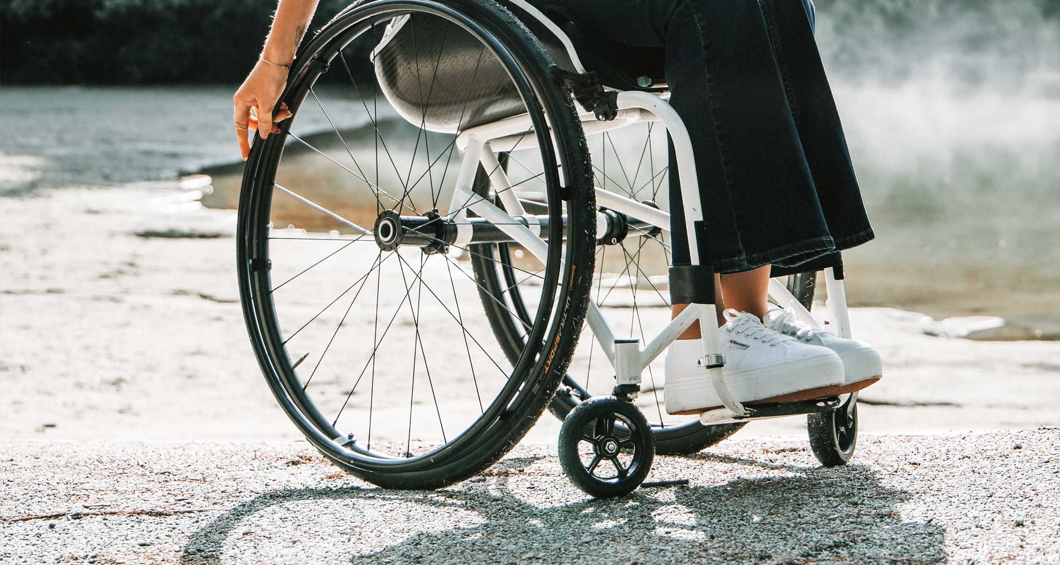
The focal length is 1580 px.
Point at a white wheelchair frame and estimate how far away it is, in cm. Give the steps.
Position in the image: (693, 210)
Endpoints: (467, 130), (849, 407)
Apparent size = √((849 - 467)² + (407 - 130)²) = 472 px
Real size ≈ 73.0 cm
Distance from the camera = focal length × real size / apparent size = 1580 × 73.0 / 472 = 244.4 cm
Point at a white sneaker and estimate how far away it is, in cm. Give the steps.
Position in the image: (749, 368)
Endpoints: (667, 372), (840, 363)
Apparent size = √((840 - 667)² + (372 - 363)²) = 173 px
Real size ≈ 24.9 cm
Distance from the camera = focal length × real size / apparent size = 1580 × 24.9 / 173 = 227.4 cm
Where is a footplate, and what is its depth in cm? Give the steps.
Position in the image: (768, 410)
Endpoints: (699, 418), (838, 403)
Apparent size = √((838 - 699)² + (418 - 403)²) = 140 px
Real size ≈ 20.0 cm
Distance from the camera = focal length × real size / apparent size = 1580 × 20.0 / 140 = 225.7 cm
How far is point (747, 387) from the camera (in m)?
2.266
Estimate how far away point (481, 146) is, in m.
2.649
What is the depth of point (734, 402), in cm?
227.2
